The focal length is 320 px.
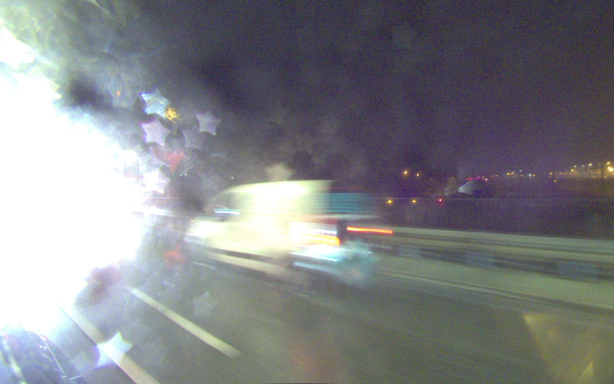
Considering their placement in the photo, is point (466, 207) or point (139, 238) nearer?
point (466, 207)

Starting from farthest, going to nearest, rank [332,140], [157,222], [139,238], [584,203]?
[157,222]
[139,238]
[584,203]
[332,140]

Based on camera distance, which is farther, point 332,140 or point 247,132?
point 247,132

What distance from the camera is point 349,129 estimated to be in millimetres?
4174

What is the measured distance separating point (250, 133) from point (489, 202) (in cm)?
7437

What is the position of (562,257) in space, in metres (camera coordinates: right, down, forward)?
(3.85, 0.95, 4.73)

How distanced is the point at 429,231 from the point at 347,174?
247 centimetres

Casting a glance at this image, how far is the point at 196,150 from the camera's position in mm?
71007

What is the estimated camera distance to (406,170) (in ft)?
92.0

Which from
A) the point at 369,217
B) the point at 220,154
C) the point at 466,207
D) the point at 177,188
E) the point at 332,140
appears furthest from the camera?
the point at 220,154

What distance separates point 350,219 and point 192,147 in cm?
7756

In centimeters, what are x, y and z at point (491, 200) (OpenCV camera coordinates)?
(470, 22, 792)

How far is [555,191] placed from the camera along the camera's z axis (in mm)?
6957

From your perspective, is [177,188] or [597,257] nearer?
[597,257]

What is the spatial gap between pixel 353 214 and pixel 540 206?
5.84 m

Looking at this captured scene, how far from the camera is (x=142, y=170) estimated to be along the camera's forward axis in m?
57.6

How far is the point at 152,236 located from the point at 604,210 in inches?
513

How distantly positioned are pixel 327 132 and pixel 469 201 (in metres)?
5.67

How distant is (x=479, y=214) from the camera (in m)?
8.16

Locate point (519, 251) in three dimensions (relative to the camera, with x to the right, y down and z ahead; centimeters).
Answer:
(336, 91, 494)

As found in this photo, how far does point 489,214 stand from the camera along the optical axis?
26.2 ft

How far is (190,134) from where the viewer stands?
72931 millimetres

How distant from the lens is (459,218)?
27.9 feet
